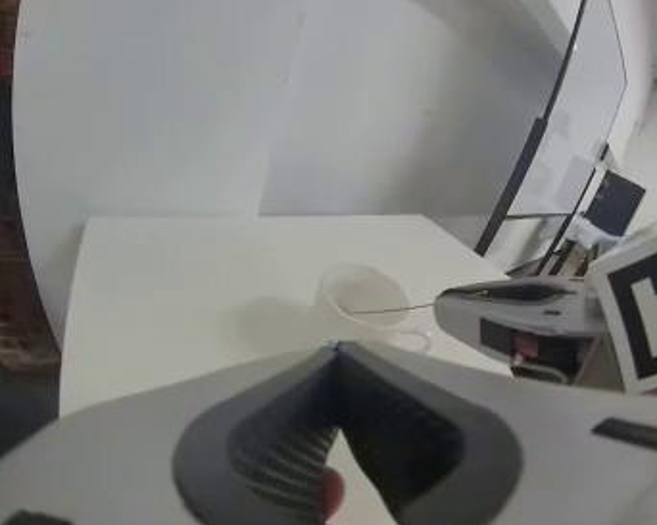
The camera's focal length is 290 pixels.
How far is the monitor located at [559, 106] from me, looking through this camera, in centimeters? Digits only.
64.4

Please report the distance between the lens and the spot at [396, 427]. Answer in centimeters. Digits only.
8.2

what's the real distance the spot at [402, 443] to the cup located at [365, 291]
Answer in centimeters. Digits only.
25.5

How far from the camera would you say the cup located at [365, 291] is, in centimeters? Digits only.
33.3

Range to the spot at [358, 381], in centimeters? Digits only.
9.8

